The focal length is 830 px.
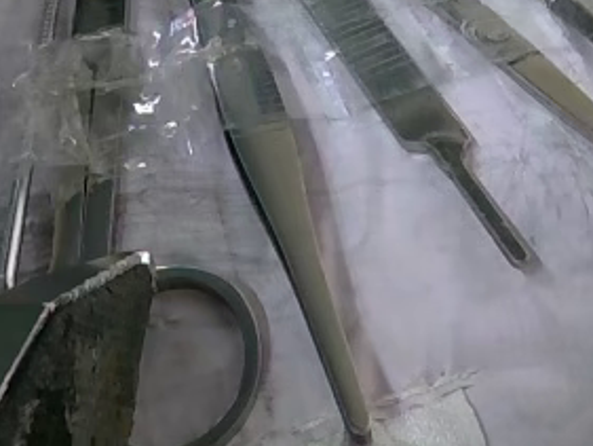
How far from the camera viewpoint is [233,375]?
98mm

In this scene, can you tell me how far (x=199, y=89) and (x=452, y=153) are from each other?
40 mm

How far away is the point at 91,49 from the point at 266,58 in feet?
0.10

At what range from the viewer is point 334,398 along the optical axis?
0.307ft

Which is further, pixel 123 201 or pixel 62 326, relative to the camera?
pixel 123 201

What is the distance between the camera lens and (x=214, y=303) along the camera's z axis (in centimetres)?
10.4

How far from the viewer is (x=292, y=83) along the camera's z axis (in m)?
0.13

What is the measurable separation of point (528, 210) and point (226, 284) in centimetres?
4.0

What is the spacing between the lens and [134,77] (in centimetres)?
13.2

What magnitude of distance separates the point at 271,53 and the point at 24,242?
48 millimetres

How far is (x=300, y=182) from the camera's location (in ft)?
0.37

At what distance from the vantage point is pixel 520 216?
0.351 ft

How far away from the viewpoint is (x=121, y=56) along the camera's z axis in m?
0.14

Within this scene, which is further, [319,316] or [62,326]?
[319,316]

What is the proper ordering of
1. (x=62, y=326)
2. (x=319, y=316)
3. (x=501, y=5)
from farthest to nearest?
(x=501, y=5), (x=319, y=316), (x=62, y=326)

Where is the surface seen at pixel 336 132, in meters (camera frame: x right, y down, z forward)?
(0.006, -0.013, 0.119)

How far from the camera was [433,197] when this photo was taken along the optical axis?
11.1cm

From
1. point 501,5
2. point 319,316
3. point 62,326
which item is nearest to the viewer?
point 62,326

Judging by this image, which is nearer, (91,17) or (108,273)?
(108,273)

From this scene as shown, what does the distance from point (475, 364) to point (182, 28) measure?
76mm

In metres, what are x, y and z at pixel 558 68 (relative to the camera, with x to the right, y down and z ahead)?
(0.040, -0.023, 0.123)

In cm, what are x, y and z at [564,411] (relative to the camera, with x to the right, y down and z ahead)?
(3.0, 2.1, 9.0)
